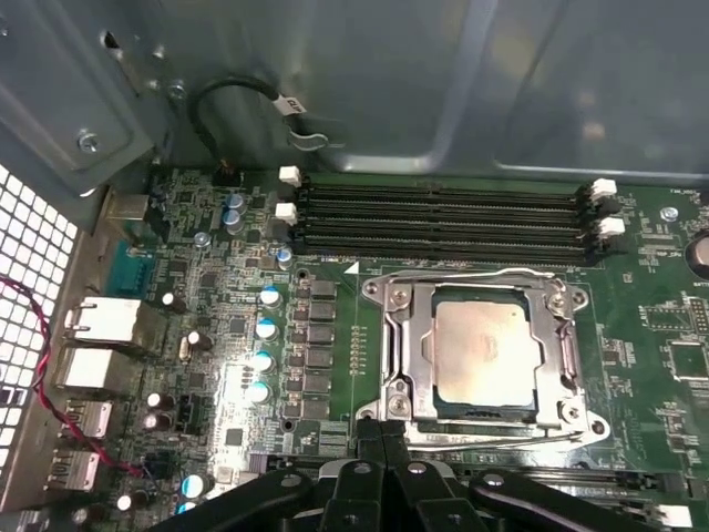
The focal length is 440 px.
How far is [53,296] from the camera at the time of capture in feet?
0.518

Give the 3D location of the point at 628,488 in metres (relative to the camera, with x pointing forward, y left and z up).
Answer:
(0.164, -0.105, -0.082)

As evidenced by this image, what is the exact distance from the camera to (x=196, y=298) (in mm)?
199

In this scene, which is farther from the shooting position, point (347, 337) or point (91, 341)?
point (347, 337)

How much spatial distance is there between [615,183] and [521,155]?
56 mm

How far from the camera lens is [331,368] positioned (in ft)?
0.610

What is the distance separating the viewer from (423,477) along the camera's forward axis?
11.1 cm

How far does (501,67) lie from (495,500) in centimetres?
14.4

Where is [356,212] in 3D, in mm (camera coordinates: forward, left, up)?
(210, -2, 28)

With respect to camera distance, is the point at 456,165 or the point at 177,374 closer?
the point at 177,374

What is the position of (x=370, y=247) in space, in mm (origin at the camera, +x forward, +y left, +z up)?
(204, -9, 11)

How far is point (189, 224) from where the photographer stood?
0.700 ft

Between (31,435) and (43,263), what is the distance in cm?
5.9

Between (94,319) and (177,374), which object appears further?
(177,374)

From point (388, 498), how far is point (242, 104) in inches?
6.20

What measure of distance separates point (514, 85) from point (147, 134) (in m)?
0.143

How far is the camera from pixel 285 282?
0.662 ft

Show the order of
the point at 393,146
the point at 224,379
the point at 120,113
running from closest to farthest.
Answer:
the point at 120,113 → the point at 224,379 → the point at 393,146

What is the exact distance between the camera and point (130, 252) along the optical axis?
20.1 cm

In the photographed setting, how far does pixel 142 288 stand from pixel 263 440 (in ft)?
0.284

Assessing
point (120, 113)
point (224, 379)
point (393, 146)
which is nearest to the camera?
point (120, 113)

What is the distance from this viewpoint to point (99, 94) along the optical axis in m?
0.142

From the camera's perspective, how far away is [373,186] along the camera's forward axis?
217 millimetres
